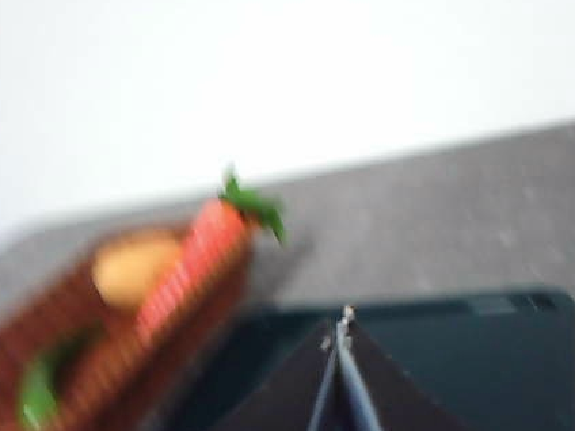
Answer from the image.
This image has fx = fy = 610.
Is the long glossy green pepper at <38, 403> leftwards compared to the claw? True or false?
True
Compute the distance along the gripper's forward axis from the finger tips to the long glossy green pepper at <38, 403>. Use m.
Roughly 0.256 meters ahead of the tips.
